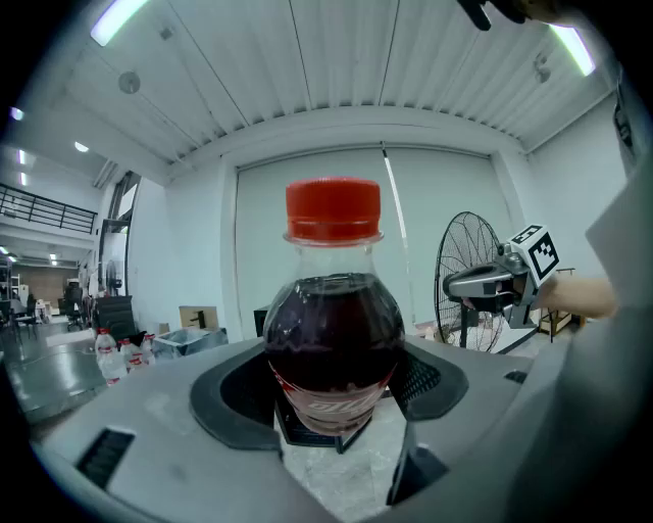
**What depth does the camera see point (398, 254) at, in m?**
1.345 m

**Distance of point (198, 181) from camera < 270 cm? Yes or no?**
yes

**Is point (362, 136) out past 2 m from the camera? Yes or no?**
no

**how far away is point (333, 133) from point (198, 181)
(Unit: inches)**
63.1 in

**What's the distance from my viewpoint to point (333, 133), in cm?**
131.4 cm

